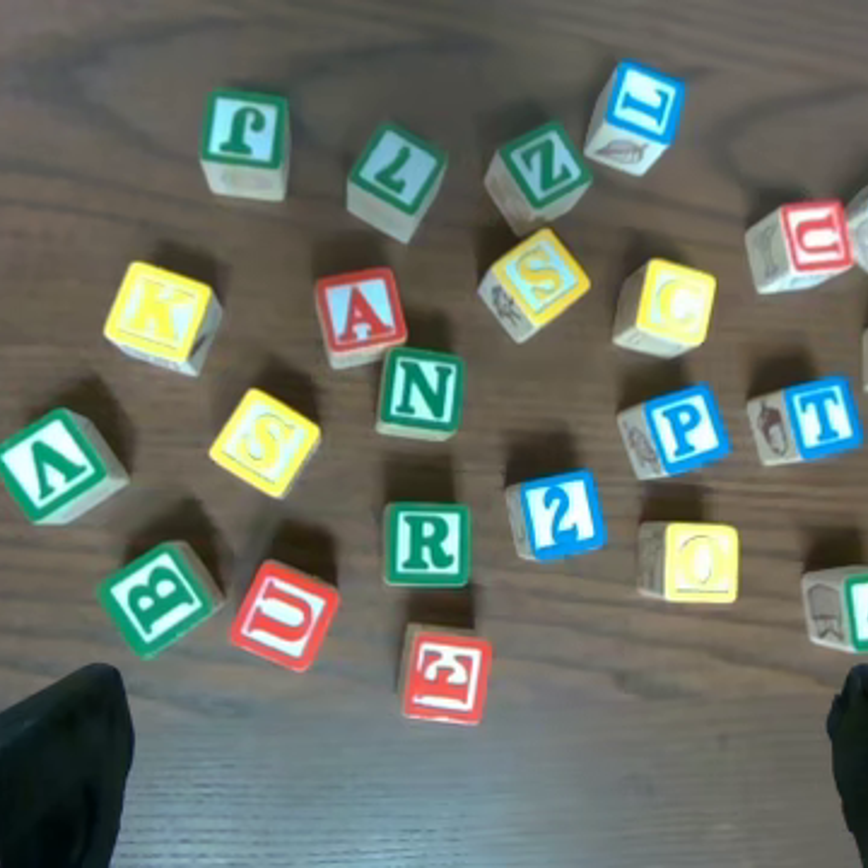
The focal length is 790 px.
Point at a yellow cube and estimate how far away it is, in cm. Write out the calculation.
Location: (266, 442)
Edge pixels: (229, 419), (301, 467)
Span in the image = √((301 − 229)² + (467 − 419)²) = 87 px
True span ≈ 3.1 cm
Depth = focal length × true span ÷ span in the image = 790 × 3.1 ÷ 87 = 28.1 cm
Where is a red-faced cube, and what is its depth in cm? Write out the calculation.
Location: (288, 611)
Edge pixels: (266, 660), (304, 574)
Span in the image = √((304 − 266)² + (660 − 574)²) = 94 px
True span ≈ 3.2 cm
Depth = focal length × true span ÷ span in the image = 790 × 3.2 ÷ 94 = 26.9 cm
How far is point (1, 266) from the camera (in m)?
0.302
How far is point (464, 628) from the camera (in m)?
0.317
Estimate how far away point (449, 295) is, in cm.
33.1
